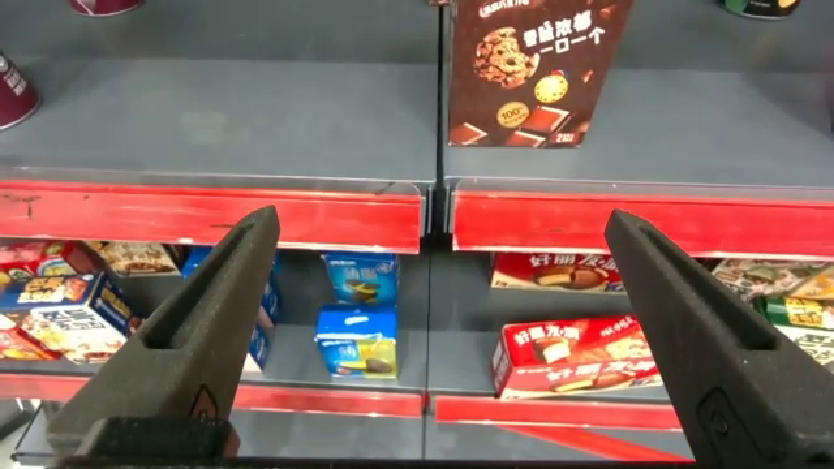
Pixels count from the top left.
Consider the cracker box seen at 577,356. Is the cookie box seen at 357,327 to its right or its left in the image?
left
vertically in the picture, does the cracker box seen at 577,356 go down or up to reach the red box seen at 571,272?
up
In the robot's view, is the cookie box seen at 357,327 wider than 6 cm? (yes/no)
Yes.
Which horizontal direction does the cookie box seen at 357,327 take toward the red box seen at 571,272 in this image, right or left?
right
